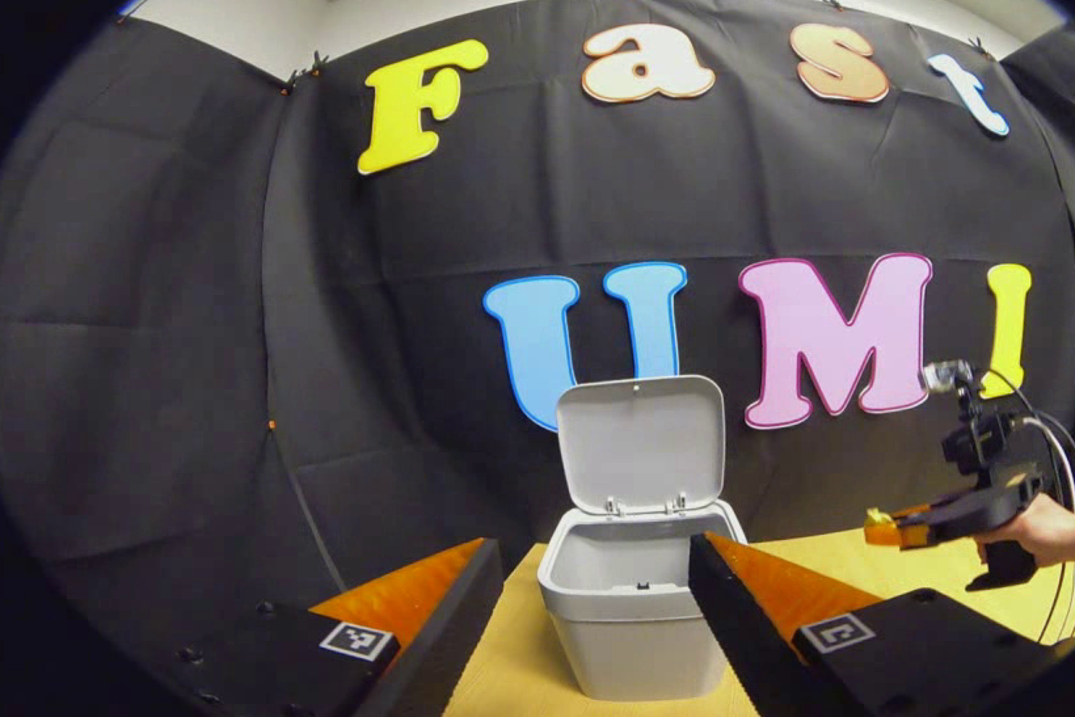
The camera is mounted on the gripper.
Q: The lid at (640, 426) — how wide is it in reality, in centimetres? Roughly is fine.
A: Looks like 20 centimetres.
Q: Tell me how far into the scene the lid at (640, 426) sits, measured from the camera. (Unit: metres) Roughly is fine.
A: Estimated at 0.49 metres.
